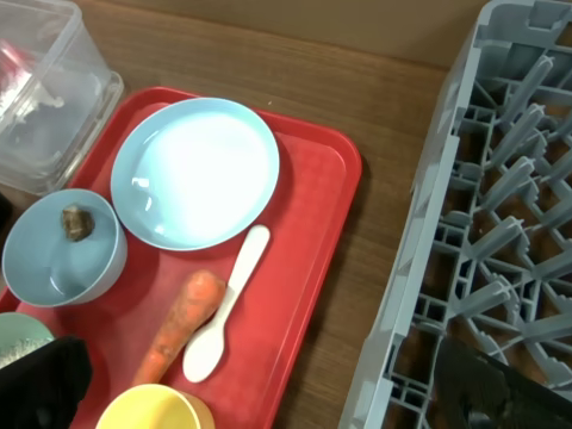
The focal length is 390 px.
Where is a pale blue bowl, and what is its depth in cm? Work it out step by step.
Pixel: (61, 272)
Endpoints: (3, 254), (125, 240)
Size in the image = sqrt((125 - 3)^2 + (254 - 240)^2) = 123 px
Actual size ≈ 12.2 cm
Depth = focal length * actual size / size in the image = 390 * 12.2 / 123 = 38.7 cm
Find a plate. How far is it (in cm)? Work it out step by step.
Pixel: (196, 171)
Endpoints: (112, 173), (278, 173)
Size in the image = 278 - 112 = 166 px
Actual size ≈ 18.2 cm
Depth = focal length * actual size / size in the image = 390 * 18.2 / 166 = 42.8 cm
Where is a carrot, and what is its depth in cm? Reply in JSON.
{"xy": [204, 290], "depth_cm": 33.9}
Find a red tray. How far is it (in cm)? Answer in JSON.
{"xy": [116, 322], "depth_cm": 37.7}
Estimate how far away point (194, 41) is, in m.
0.519
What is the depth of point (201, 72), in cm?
49.5
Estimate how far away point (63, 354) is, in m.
0.084
